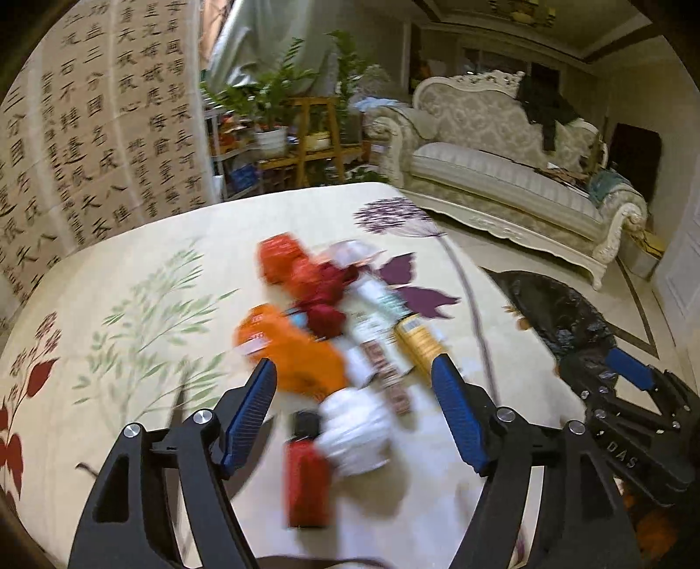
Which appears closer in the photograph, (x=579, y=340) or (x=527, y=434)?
(x=527, y=434)

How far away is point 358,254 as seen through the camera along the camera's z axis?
24.4 centimetres

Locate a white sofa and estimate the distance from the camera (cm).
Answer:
(502, 171), 122.9 cm

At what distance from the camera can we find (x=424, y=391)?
0.572 feet

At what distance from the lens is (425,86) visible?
165.7 cm

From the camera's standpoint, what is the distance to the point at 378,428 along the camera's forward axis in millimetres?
121

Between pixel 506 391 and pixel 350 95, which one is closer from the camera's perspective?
pixel 506 391

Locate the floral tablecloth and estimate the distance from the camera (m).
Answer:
[131, 272], 0.270 m

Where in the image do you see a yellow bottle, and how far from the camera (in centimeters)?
(417, 339), 17.2 centimeters

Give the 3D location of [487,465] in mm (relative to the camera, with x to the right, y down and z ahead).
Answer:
(37, 48, 57)

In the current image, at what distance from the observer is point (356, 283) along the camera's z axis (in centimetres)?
22.9

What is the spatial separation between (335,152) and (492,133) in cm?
128.2

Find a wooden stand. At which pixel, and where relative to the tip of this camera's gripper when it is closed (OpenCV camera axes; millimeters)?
(306, 127), offset (-211, -778, 887)

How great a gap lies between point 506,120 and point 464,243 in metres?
1.096

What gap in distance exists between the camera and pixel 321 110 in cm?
103.9

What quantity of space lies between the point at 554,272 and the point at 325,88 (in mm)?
1820

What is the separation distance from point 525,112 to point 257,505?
231.1 centimetres

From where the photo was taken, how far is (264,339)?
15.5 cm

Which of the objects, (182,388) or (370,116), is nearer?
(182,388)

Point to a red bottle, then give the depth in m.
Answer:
(306, 479), 0.113 m

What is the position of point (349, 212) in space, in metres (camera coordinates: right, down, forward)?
(-0.005, -0.115, 0.366)

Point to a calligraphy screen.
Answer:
(88, 122)

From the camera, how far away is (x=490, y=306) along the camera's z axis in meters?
0.232
